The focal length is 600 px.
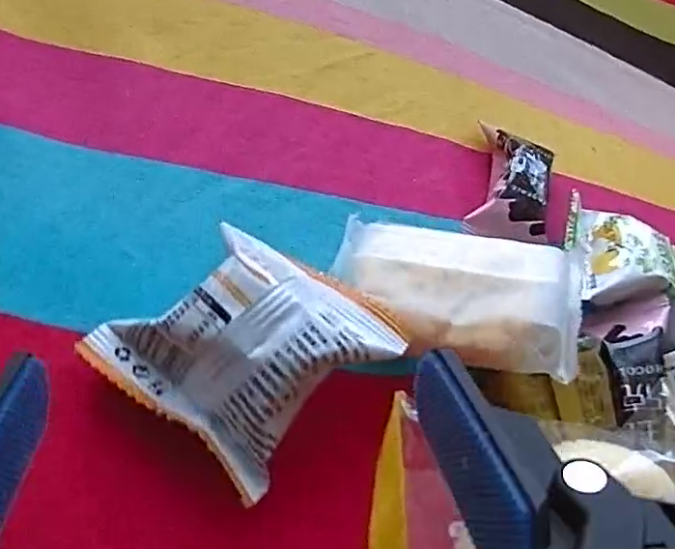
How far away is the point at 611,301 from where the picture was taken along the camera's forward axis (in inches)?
7.89

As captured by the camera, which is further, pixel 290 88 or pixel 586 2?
pixel 586 2

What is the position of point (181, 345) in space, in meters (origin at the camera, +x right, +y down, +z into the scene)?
(-0.037, 0.018, 0.140)

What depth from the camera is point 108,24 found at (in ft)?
0.671

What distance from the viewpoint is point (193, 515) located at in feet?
0.459

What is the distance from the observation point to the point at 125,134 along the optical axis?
0.618 ft

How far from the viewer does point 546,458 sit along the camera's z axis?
0.088 meters

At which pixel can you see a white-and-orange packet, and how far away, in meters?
(238, 360), 0.137 meters

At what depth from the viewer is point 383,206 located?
21.7cm

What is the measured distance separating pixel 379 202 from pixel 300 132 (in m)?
0.039

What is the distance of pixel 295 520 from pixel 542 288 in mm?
95

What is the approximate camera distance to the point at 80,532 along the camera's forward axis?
0.416 feet

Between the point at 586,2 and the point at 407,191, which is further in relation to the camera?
the point at 586,2

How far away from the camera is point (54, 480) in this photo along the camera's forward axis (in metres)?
0.130

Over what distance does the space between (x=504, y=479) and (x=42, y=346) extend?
12.1cm

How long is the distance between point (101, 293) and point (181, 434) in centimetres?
4.7

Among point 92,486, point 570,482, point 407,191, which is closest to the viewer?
point 570,482

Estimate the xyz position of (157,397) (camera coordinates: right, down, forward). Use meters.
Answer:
(-0.043, 0.031, 0.140)
